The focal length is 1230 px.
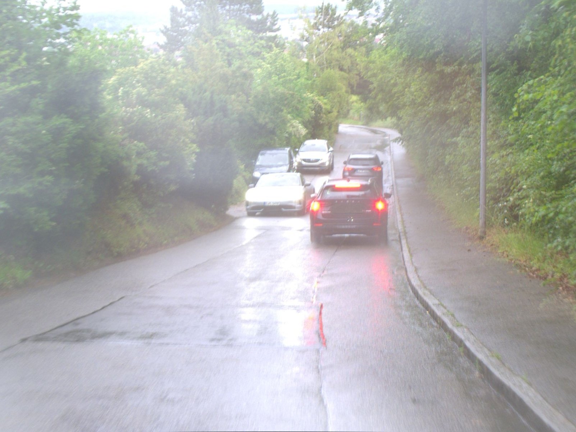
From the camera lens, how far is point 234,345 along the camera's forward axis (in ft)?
36.2

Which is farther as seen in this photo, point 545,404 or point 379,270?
point 379,270

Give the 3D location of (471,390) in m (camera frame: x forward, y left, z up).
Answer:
(9.08, -1.34, -1.27)

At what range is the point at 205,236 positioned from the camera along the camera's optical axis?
27.8 m

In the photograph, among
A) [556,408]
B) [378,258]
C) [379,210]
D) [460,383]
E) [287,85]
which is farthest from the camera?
[287,85]

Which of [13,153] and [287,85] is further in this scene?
[287,85]

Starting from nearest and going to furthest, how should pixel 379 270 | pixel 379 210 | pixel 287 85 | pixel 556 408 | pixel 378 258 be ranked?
pixel 556 408 < pixel 379 270 < pixel 378 258 < pixel 379 210 < pixel 287 85

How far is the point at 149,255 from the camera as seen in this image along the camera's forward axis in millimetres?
21387

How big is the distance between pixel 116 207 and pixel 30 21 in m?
6.02

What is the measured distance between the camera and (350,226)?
26.7 m

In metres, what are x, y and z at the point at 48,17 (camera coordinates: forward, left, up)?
(18.43, 3.59, 2.95)

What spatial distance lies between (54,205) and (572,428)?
459 inches

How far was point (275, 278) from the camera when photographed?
17.9m

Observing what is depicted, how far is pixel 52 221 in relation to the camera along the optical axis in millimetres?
16932

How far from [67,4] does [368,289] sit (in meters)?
6.80

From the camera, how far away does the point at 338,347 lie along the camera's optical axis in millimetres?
11002

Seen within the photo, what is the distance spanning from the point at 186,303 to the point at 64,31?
6482 mm

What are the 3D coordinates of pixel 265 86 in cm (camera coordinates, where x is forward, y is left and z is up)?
(6862, 125, 715)

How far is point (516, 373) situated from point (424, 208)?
29.7 m

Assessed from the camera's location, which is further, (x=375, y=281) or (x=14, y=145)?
(x=375, y=281)

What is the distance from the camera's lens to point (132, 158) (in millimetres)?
23133

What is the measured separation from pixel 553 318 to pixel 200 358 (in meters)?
3.61

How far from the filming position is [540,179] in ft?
67.1
